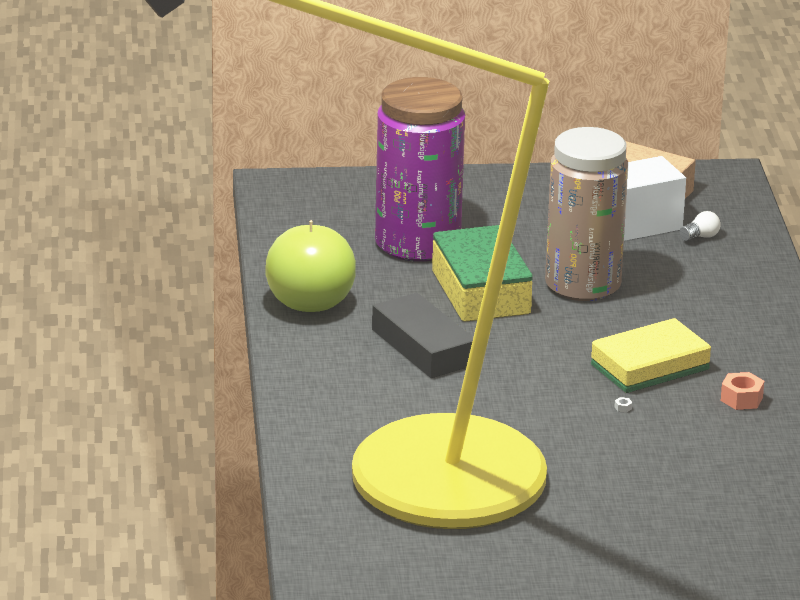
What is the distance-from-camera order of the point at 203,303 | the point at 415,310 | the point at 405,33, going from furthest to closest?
the point at 203,303
the point at 415,310
the point at 405,33

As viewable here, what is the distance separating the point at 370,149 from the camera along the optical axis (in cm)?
343.8

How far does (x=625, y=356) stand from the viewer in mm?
2817

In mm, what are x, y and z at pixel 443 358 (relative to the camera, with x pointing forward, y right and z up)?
(2822, 37, -50)

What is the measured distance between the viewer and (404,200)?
2.97 m

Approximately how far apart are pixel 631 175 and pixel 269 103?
50.7 centimetres

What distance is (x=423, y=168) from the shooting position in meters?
2.95

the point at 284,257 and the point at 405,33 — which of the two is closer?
the point at 405,33

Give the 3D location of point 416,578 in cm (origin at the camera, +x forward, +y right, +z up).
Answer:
(256.0, 1.3, -21.6)

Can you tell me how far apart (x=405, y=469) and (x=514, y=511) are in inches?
3.87

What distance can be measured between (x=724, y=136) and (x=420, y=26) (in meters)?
1.76

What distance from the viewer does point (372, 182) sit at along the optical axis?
3141 mm

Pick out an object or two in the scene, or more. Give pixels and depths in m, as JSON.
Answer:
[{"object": "nut", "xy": [742, 390], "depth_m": 2.785}, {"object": "bulb", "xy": [701, 226], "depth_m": 3.041}]

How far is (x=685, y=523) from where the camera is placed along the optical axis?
103.78 inches

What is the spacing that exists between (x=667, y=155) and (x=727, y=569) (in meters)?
0.65

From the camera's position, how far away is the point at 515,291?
2.91m

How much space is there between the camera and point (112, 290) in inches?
181.37

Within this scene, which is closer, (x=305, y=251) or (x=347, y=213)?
(x=305, y=251)
